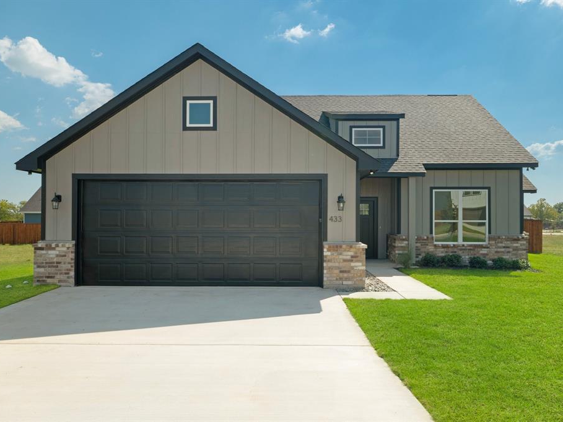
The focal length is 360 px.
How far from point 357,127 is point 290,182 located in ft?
20.0

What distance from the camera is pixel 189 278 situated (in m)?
8.99

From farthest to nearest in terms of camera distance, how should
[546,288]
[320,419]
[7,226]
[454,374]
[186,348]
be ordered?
1. [7,226]
2. [546,288]
3. [186,348]
4. [454,374]
5. [320,419]

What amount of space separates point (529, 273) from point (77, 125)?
13.4 metres

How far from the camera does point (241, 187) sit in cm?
903

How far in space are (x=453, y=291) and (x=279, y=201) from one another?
181 inches

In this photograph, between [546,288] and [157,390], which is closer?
[157,390]

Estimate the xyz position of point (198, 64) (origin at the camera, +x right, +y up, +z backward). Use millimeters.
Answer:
(-2054, 3634, -8928)

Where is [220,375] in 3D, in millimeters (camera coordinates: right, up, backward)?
(-672, -1822, -3995)

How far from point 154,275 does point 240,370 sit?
5.56 metres

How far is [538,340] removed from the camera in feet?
16.8

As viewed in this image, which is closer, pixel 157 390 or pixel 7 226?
pixel 157 390

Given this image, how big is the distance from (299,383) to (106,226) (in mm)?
7041

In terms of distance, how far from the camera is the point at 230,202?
8.98 meters

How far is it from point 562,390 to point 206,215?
7.29 meters

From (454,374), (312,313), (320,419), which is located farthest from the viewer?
(312,313)

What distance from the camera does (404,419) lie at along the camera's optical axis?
10.4 ft

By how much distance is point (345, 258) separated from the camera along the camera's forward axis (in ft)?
28.7

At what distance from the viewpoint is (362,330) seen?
559 cm

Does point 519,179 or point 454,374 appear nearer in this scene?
point 454,374

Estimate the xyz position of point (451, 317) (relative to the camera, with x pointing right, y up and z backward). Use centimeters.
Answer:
(288, -182, -618)

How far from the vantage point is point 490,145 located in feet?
44.1

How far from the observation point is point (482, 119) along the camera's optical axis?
15343 millimetres
